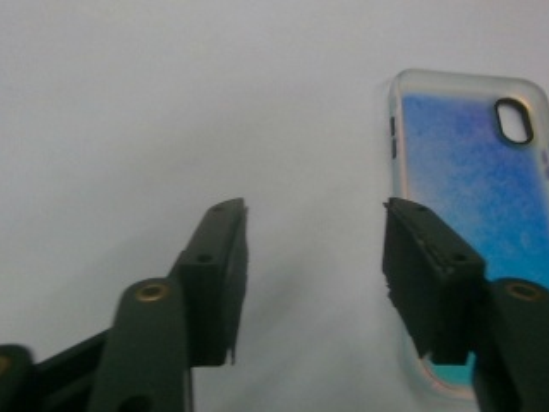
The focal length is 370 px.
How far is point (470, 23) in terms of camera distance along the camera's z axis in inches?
8.79

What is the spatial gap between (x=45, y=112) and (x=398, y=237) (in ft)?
0.565

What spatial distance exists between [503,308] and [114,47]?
21.3 cm

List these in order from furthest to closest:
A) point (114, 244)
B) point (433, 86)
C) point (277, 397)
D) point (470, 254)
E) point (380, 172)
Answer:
point (433, 86)
point (380, 172)
point (114, 244)
point (277, 397)
point (470, 254)

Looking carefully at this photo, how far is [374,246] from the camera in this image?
0.488ft

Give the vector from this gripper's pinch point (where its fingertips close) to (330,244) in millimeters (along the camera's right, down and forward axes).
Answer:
(11, 8, 35)

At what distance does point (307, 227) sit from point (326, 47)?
113 mm

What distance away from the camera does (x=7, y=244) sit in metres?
0.145

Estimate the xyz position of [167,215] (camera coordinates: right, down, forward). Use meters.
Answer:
(-0.044, 0.004, 0.153)

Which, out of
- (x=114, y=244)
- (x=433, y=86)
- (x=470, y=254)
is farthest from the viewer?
(x=433, y=86)

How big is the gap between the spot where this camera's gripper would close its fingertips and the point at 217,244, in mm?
40

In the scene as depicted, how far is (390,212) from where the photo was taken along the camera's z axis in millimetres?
96

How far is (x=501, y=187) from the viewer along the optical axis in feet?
0.534

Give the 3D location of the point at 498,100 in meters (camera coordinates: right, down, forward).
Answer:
(0.116, -0.055, 0.190)

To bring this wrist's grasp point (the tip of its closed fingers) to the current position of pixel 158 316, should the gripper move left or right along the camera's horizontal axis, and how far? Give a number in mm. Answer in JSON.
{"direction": "left", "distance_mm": 31}

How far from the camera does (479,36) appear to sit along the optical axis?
0.217 metres

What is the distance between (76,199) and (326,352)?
117mm

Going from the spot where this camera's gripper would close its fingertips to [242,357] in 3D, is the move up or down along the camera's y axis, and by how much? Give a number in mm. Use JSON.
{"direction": "down", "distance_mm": 44}

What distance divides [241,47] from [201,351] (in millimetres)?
174

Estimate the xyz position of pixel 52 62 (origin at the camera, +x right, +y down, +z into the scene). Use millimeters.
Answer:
(-115, -74, 194)

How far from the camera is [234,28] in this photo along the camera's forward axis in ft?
0.698

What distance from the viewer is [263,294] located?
0.453ft

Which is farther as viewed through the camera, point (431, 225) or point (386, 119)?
point (386, 119)

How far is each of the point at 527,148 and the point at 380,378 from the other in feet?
0.428

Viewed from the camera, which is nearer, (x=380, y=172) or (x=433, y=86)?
(x=380, y=172)

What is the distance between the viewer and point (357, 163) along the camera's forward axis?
0.169 meters

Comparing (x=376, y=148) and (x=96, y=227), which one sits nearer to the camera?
(x=96, y=227)
